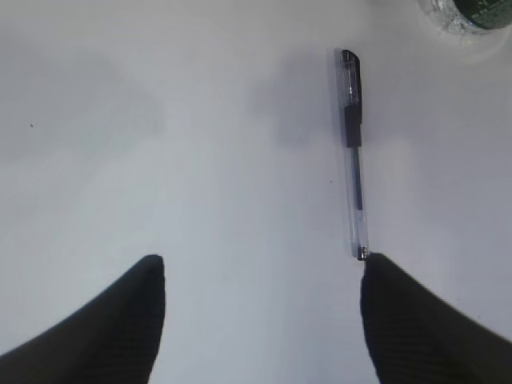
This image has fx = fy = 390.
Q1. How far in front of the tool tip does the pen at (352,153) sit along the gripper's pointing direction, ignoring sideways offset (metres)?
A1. ~0.173m.

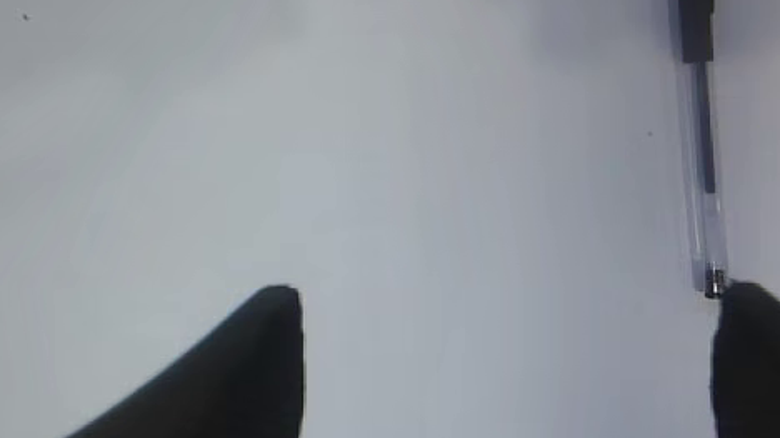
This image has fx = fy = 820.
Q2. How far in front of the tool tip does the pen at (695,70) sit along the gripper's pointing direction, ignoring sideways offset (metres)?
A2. ~0.173m.

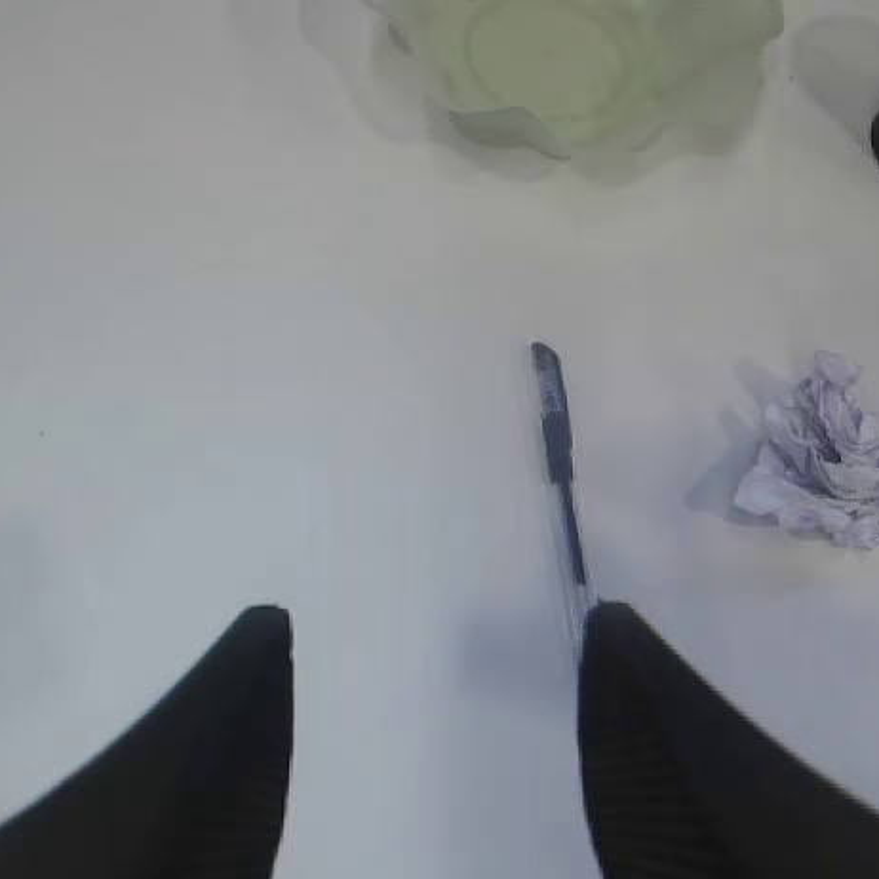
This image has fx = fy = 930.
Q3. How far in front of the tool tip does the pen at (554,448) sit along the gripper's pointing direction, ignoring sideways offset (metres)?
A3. ~0.283m.

